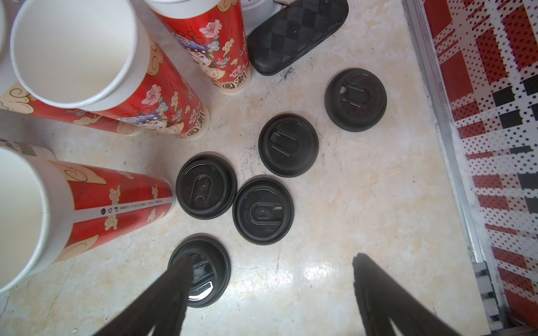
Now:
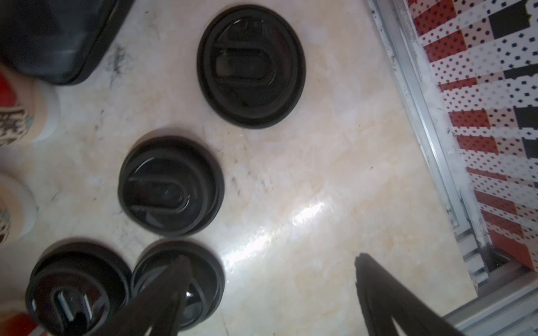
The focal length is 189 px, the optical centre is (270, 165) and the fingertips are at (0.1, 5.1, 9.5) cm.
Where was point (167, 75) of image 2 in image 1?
[309, 87]
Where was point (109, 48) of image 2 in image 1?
[287, 66]
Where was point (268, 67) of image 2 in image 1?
[367, 99]
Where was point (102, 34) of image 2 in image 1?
[291, 59]
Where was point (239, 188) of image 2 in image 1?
[324, 161]
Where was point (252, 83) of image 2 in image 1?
[355, 103]
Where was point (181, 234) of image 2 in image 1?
[279, 175]
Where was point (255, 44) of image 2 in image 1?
[365, 86]
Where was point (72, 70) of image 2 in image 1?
[271, 69]
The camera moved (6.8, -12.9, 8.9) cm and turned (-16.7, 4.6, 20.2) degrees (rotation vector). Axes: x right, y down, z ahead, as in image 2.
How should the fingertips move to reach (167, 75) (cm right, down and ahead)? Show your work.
In image 1: (309, 87)
Lens distortion: small
Without the rotation = (309, 87) rotated by (16.7, -4.6, -20.2) degrees = (254, 5)
Disparity in x = 254 − 167 = 87 px
Pixels from centre = 254 − 270 = -16 px
Depth = (focal length × move right − pixels from centre × move ahead) / disparity = (189 × 6.8 − (-16) × 8.9) / 87 = (1285.2 − (-142.4)) / 87 = 1427.6 / 87 = 16.4 cm
Right of the camera ≈ -9.1 cm
Down from the camera ≈ -7.3 cm
Offset = (right, down, depth) − fingertips = (-9.1, -7.3, 16.4) − (0.1, 5.1, 9.5) = (-9.2, -12.4, 6.9) cm
Between the fingers? no
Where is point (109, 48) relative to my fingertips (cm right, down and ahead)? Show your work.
In image 1: (287, 66)
Lens distortion: small
Without the rotation = (287, 66) rotated by (16.7, -4.6, -20.2) degrees = (219, -16)
Disparity in x = 219 − 109 = 110 px
Pixels from centre = 219 − 270 = -51 px
Depth = (focal length × move right − pixels from centre × move ahead) / disparity = (189 × 6.8 − (-51) × 8.9) / 110 = (1285.2 − (-453.9)) / 110 = 1739.1 / 110 = 15.8 cm
Right of the camera ≈ -13.6 cm
Down from the camera ≈ -9.1 cm
Offset = (right, down, depth) − fingertips = (-13.6, -9.1, 15.8) − (0.1, 5.1, 9.5) = (-13.7, -14.2, 6.3) cm
Between the fingers? no
